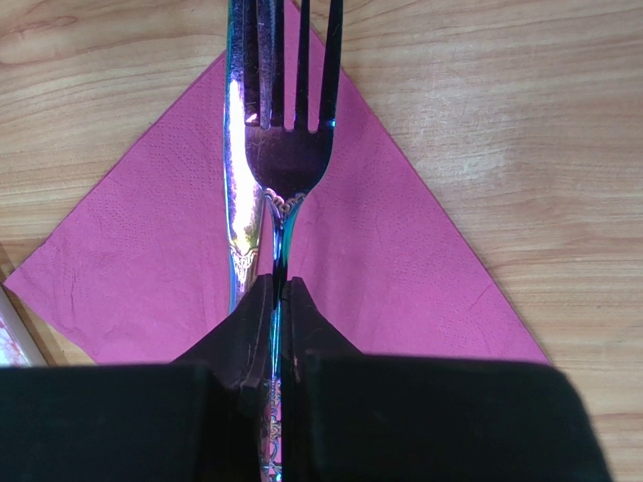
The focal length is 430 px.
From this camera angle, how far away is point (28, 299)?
0.215 metres

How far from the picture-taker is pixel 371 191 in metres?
0.177

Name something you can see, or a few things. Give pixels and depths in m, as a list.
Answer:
- thin magenta-pink paper napkin [155, 262]: 0.202 m

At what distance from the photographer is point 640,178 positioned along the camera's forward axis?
0.558 feet

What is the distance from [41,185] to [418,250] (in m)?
0.176

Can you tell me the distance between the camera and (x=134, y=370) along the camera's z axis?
1.27 inches

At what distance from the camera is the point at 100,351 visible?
0.752 feet

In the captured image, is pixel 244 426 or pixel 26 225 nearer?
pixel 244 426

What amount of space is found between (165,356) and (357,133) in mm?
154

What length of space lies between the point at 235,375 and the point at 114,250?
0.519 feet

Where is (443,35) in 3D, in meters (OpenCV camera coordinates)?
(0.042, -0.071, 0.153)

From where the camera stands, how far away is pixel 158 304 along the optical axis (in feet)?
0.698

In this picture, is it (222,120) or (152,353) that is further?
(152,353)

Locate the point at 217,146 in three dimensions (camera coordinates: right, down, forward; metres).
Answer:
(-0.043, -0.039, 0.176)

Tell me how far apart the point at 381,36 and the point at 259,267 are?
4.22 inches

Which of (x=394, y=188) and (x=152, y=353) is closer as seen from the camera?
(x=394, y=188)

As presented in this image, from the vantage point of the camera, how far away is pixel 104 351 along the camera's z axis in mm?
229

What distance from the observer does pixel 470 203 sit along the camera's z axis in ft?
0.588
